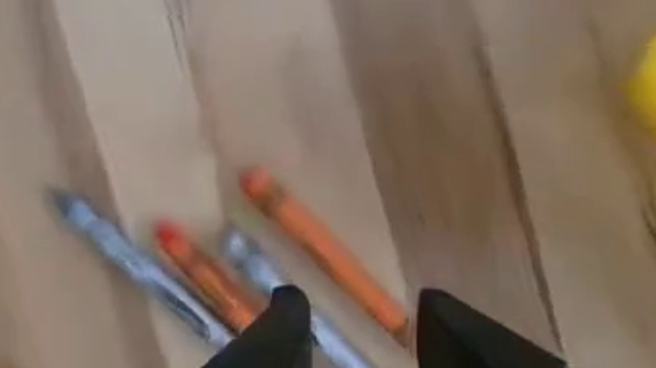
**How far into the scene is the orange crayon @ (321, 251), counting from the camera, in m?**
About 0.201 m.

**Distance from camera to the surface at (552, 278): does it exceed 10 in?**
No.

